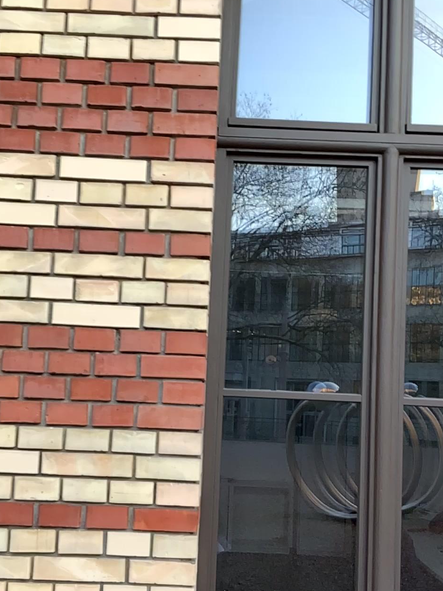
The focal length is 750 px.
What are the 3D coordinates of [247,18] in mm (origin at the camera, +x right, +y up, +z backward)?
(114, 1208, -3331)

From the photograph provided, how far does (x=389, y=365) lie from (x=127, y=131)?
3.47 feet

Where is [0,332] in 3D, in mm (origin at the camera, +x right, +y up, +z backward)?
(-621, -105, -2097)

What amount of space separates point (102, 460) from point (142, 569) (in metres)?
0.32

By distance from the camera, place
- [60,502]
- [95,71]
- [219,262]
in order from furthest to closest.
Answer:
[219,262] → [95,71] → [60,502]

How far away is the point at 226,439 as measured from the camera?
2428 millimetres

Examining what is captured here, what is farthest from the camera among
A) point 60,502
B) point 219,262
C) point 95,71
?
point 219,262

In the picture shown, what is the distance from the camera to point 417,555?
4045 mm

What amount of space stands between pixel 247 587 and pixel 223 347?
3.22 feet

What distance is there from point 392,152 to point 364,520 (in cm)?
116

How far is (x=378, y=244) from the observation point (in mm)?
2384

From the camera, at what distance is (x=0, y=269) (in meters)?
2.12

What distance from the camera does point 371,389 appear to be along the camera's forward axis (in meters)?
2.33

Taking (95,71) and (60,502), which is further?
(95,71)

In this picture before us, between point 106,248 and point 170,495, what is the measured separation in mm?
714

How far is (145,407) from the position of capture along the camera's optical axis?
207cm

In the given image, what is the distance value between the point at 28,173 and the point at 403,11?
134 centimetres

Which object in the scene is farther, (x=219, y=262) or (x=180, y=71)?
(x=219, y=262)

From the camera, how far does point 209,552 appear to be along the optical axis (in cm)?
241

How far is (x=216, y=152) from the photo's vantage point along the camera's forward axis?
2.39m

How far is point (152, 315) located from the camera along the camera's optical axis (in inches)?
82.8

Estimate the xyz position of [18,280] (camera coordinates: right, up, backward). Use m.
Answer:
(-0.58, 0.04, -2.12)
